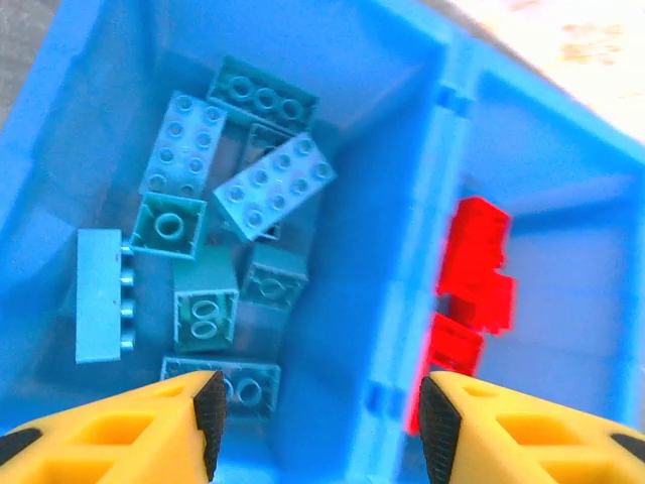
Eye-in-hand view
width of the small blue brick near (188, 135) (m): 0.031
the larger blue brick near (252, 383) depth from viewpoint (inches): 8.7
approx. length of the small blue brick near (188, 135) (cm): 5.7
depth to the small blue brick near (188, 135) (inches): 8.6
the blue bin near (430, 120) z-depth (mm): 172
